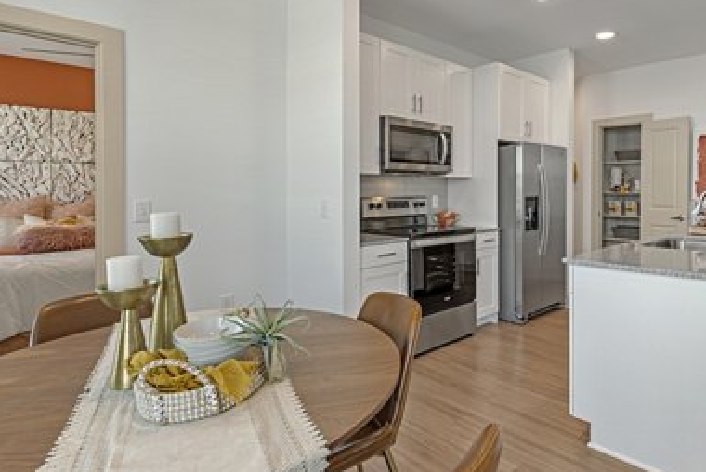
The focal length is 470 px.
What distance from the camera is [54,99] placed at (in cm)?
580

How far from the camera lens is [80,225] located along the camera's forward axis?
4.58 meters

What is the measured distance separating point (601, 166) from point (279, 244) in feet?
14.4

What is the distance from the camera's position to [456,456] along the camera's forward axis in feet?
7.01

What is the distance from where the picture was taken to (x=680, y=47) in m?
4.53

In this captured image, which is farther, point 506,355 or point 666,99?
point 666,99

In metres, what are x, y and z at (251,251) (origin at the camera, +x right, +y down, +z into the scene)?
(-0.67, 0.10, 3.33)

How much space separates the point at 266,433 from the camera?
91cm

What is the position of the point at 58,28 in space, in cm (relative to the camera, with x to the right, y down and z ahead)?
(-150, -108, 259)

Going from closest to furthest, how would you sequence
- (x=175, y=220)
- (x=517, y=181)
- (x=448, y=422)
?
(x=175, y=220) < (x=448, y=422) < (x=517, y=181)

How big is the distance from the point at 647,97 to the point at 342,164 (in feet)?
14.4

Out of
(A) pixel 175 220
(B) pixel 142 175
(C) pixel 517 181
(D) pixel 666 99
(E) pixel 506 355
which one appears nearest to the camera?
(A) pixel 175 220

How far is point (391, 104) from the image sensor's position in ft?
12.1

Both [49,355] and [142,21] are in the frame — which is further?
[142,21]

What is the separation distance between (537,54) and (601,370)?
13.0 ft

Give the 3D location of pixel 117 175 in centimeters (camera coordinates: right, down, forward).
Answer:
(-130, -34, 280)

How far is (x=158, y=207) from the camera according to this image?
2973 mm

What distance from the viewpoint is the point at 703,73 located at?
4.74 m

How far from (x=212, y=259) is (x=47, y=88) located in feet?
13.4

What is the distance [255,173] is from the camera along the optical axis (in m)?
3.31

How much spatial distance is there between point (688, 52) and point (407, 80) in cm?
344

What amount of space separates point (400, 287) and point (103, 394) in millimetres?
2495

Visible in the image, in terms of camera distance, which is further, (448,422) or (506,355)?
(506,355)
